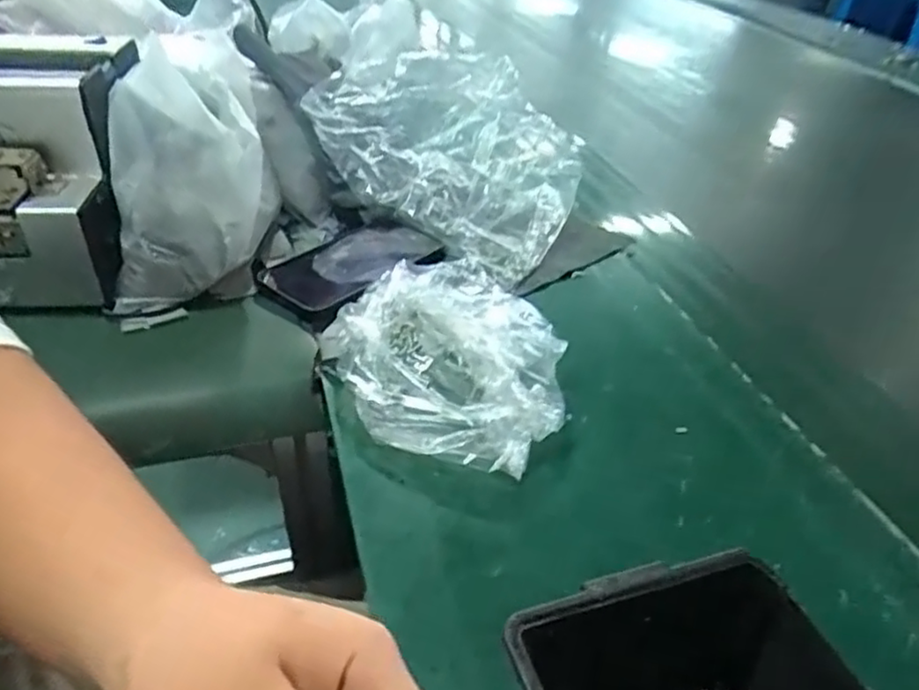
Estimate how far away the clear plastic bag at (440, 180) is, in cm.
63.8
